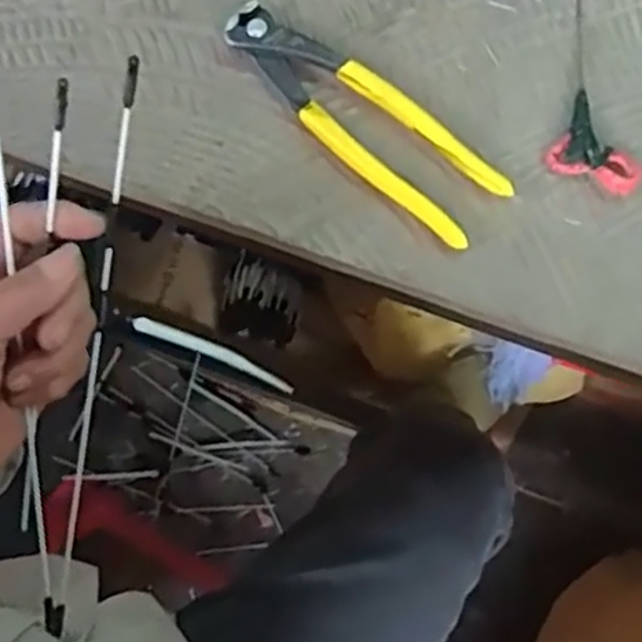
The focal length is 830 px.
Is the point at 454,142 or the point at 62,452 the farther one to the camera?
the point at 62,452

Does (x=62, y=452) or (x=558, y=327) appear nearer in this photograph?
(x=558, y=327)

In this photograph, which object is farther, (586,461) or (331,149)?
(586,461)

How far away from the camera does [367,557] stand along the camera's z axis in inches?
21.59

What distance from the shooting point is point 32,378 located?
0.342 m

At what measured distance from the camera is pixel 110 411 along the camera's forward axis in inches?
46.01

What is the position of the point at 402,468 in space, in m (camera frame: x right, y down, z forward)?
(0.054, 0.098, 0.568)

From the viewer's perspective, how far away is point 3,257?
33.6 cm

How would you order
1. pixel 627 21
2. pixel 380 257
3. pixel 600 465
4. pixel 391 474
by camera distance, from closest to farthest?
pixel 380 257 < pixel 627 21 < pixel 391 474 < pixel 600 465

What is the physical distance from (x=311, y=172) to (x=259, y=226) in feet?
0.126

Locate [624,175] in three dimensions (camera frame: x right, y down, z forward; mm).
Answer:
(152, -73, 421)

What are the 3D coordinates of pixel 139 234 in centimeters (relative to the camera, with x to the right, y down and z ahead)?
(-23.4, -11.2, 105.8)

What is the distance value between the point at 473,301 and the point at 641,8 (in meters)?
0.200

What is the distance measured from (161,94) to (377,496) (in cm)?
30.0

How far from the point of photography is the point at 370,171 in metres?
0.411

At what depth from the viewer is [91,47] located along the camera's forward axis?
16.80 inches

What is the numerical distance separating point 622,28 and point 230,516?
85.6cm

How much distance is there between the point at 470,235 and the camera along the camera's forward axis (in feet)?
1.352

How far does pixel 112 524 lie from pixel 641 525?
2.270 ft

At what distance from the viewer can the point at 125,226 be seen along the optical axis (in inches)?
40.29

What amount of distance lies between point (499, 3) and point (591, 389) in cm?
81.0

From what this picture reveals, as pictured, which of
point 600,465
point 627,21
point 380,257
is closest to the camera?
point 380,257

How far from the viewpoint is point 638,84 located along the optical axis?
1.454 ft
